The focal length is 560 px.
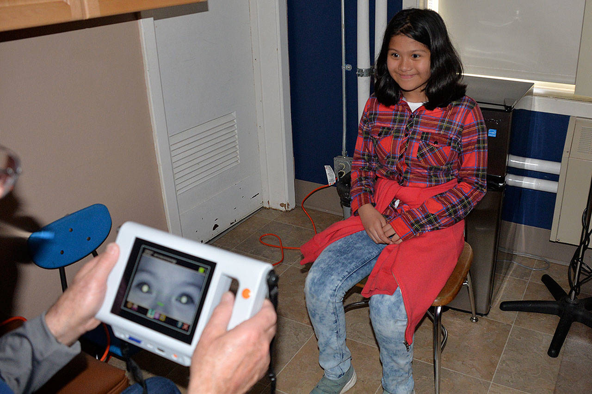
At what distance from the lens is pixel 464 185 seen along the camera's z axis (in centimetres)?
186

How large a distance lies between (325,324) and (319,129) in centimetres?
154

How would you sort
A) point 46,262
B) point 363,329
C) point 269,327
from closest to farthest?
point 269,327 < point 46,262 < point 363,329

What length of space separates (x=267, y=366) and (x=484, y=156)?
114 centimetres

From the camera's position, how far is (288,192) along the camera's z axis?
330 centimetres

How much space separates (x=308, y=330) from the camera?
7.67ft

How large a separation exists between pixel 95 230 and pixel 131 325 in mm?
930

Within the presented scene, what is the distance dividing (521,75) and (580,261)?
0.86 metres

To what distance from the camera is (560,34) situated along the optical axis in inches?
92.6

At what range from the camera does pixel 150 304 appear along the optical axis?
1084mm

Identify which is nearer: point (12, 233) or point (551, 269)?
point (12, 233)

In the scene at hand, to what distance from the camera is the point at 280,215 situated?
3.30m

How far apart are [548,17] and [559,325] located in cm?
128

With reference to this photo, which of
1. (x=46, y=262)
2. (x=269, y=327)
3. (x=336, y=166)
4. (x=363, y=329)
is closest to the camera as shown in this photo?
(x=269, y=327)

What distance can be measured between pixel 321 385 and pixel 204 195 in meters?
1.34

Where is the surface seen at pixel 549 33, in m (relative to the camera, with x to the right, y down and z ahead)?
(1.08, -0.70, 2.37)

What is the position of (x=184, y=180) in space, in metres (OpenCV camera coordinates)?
(-0.56, -0.08, 2.80)

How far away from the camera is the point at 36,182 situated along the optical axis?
207 cm

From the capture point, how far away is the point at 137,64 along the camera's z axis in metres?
2.42

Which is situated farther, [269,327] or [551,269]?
[551,269]

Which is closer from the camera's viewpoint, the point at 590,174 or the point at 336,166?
the point at 590,174

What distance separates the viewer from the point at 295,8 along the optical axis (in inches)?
117

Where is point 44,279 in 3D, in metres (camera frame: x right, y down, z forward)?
(-0.99, 0.33, 2.19)
